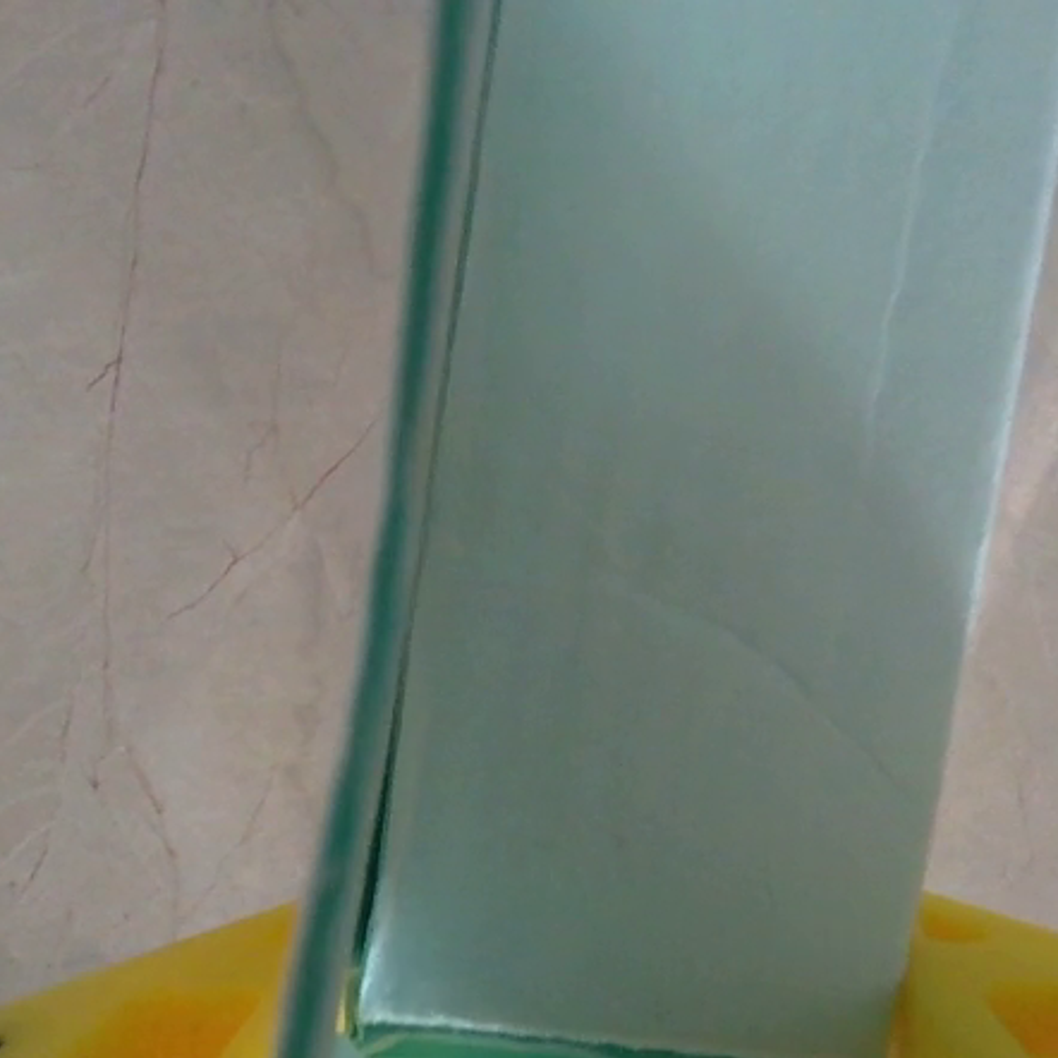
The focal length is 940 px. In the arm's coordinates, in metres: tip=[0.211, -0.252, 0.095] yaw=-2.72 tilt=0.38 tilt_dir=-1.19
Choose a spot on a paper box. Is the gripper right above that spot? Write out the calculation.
Paper box: pixel (695, 602)
Going straight down, the gripper lands at: (616, 933)
Gap right in the image ≈ 0.007 m
Gap up in the image ≈ 0.034 m
Image right, in the arm's axes = (cos(yaw), sin(yaw)) = (cos(-2.72), sin(-2.72)) = (-0.912, -0.409)
Image up, in the arm's axes = (-sin(yaw), cos(yaw)) = (0.409, -0.912)
Move = gap right × image right + gap up × image up = 0.007 × (-0.912, -0.409) + 0.034 × (0.409, -0.912) = (0.008, -0.034) m
New position = tip + move = (0.211, -0.252) + (0.008, -0.034) = (0.219, -0.286) m
Distance to move = √(0.008² + (-0.034)²) = 0.035 m
Lined up (within 0.02 m)? 0.035 ≥ 0.02, so no
